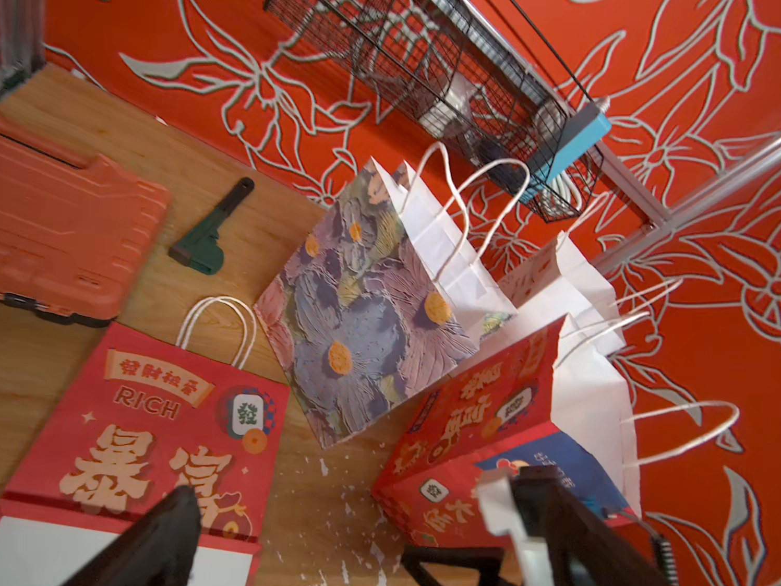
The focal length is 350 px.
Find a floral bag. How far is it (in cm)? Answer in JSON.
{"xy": [384, 301], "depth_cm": 34.6}
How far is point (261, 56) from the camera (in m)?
0.546
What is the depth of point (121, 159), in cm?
50.2
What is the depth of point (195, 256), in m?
0.471
